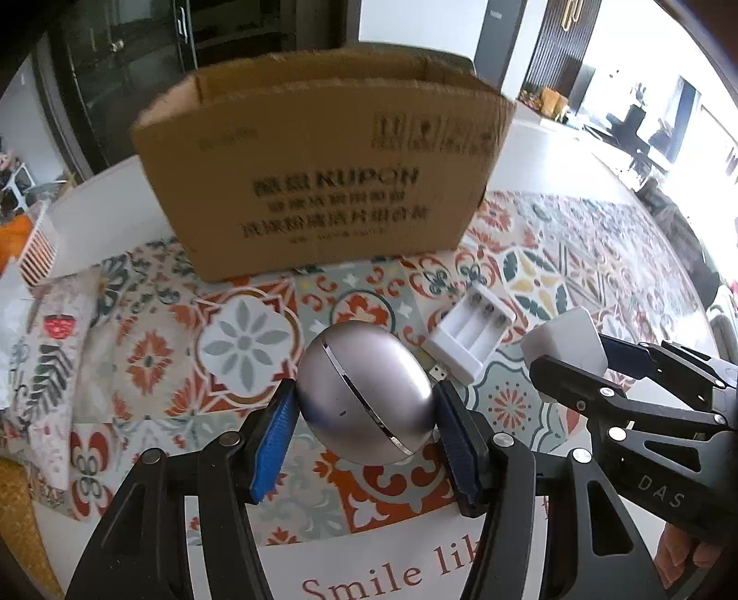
**Question:** The white battery holder at pixel 470,339 — depth?
[A] 206 mm
[B] 434 mm
**Answer:** [A] 206 mm

**Question:** Ranking the surface at 479,351 and the surface at 346,170 by distance from the camera, which comes out farther?
[A] the surface at 346,170
[B] the surface at 479,351
**Answer:** [B] the surface at 479,351

**Question:** The open cardboard box at pixel 323,171 is how far from the camera?
[A] 227 mm
[B] 99 mm
[C] 150 mm
[D] 66 mm
**Answer:** [C] 150 mm

